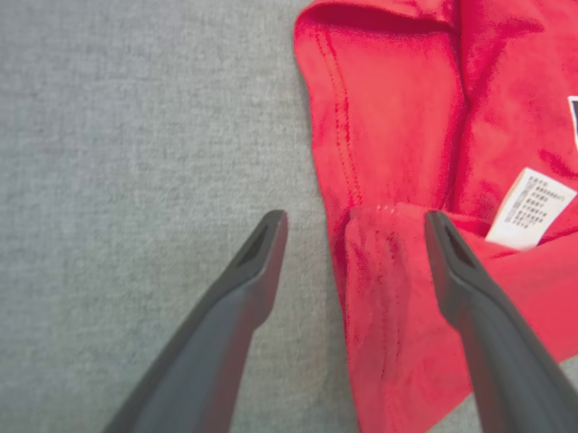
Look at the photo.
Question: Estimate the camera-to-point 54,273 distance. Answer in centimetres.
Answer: 12.2

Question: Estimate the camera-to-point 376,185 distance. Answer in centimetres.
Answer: 14.1

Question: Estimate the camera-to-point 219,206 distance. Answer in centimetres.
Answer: 13.3

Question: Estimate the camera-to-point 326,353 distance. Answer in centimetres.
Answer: 13.4

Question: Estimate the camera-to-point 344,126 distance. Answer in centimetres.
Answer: 14.1

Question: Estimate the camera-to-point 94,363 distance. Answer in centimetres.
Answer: 12.1

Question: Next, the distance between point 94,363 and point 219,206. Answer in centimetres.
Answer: 6.4

